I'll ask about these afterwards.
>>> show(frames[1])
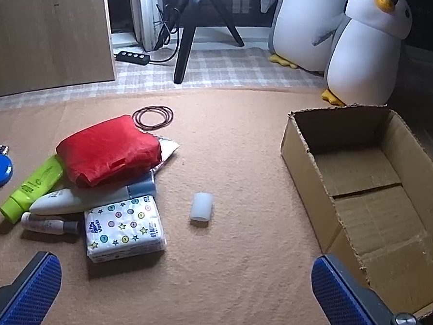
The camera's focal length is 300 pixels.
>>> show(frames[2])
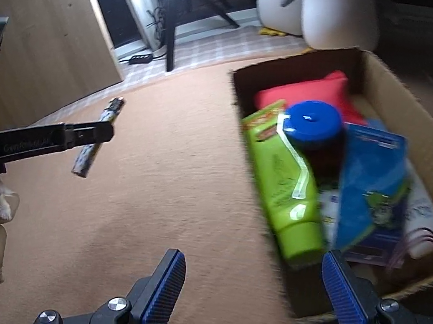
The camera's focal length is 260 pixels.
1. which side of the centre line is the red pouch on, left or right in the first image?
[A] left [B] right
A
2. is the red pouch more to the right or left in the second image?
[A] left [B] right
B
